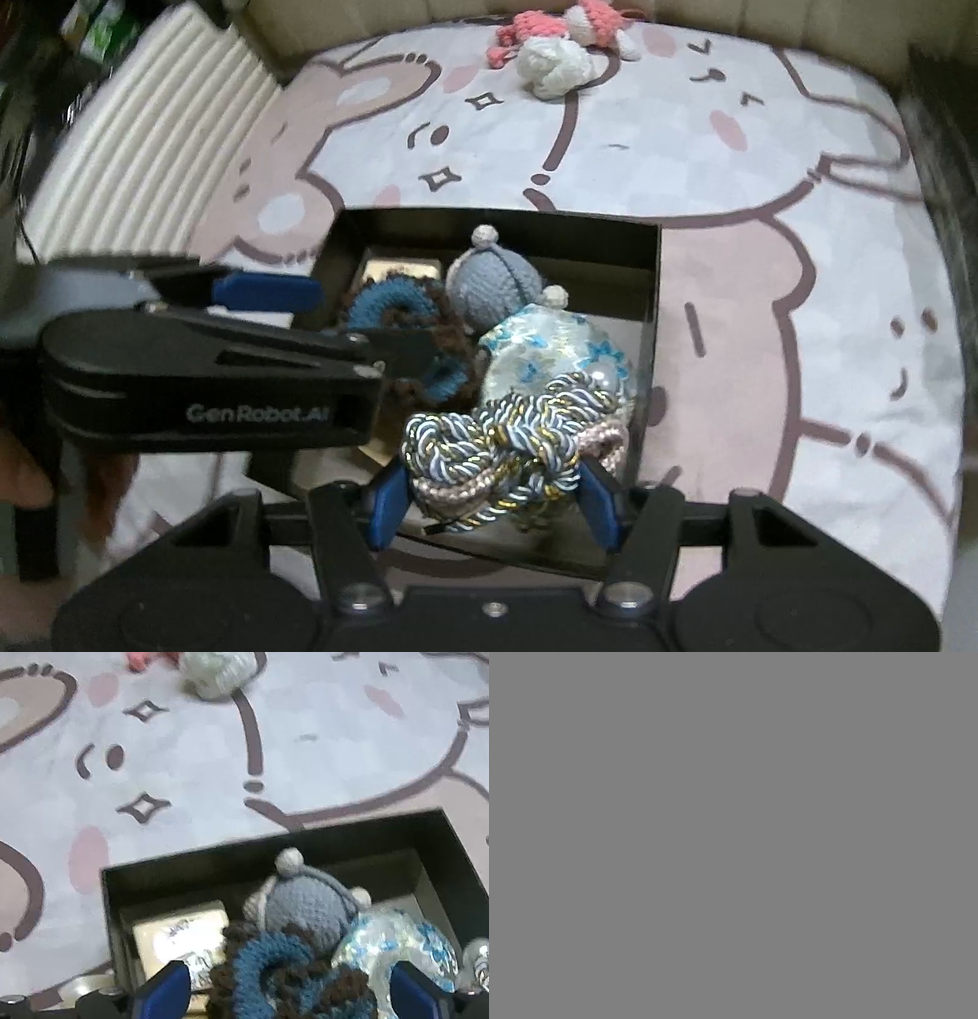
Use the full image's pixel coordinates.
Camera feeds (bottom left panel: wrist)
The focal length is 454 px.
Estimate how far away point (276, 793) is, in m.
0.327
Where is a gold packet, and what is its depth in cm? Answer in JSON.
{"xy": [180, 929], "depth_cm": 23.7}
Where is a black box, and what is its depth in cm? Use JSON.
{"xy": [170, 874], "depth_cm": 23.2}
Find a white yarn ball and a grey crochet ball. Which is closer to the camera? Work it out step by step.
White yarn ball: pixel (219, 665), depth ~ 33.4 cm
Grey crochet ball: pixel (307, 905), depth ~ 23.0 cm
Comparison: 23.0 < 33.4
Closer: grey crochet ball
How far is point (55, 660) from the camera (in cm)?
35.5
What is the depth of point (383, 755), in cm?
36.6
